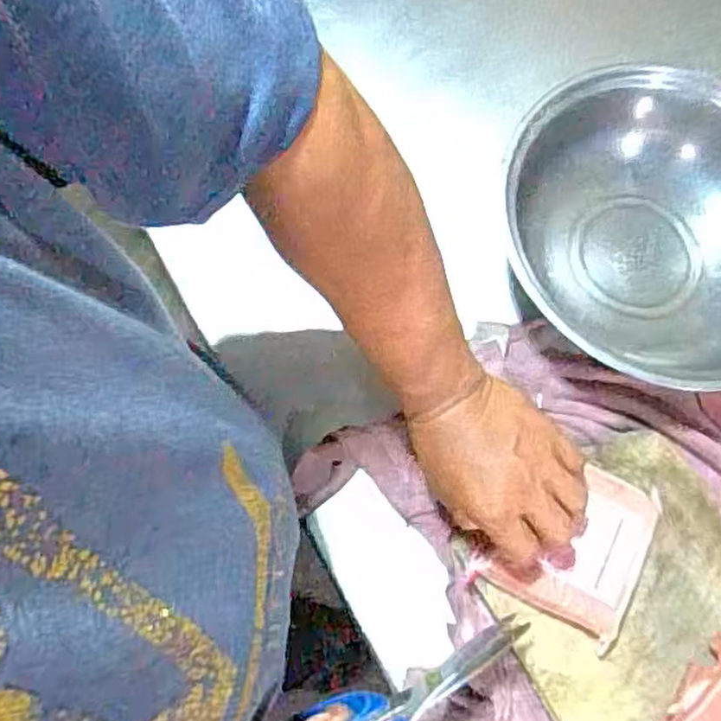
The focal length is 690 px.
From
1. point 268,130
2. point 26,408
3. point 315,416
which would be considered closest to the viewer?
point 26,408

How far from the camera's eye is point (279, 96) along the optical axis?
0.893 ft

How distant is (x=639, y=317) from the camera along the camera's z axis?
58.7 centimetres

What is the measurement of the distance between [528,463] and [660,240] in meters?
0.292

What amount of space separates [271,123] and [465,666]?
0.357 metres

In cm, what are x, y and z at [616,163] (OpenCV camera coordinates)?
(23.5, -18.0, 60.4)

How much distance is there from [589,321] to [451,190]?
459 millimetres

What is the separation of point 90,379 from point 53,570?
0.058 meters

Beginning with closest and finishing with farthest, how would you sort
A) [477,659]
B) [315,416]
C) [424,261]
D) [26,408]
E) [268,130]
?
[26,408] → [268,130] → [424,261] → [477,659] → [315,416]

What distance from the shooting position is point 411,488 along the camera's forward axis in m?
0.550

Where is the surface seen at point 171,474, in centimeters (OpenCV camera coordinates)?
(-7.1, 4.2, 27.5)

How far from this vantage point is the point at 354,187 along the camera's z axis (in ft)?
1.048

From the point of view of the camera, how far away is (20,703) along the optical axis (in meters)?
0.221

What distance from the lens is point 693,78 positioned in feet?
1.788

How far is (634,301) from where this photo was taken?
23.31 inches

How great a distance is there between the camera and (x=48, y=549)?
0.721 ft

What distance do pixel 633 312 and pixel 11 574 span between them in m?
0.518

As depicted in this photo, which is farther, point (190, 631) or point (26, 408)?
point (190, 631)

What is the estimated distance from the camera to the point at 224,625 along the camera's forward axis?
0.318 m

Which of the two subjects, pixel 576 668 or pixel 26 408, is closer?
pixel 26 408

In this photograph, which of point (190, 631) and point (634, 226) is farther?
point (634, 226)

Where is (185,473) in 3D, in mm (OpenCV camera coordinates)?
(-68, 44, 286)

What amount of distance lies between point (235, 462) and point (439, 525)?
0.252 meters
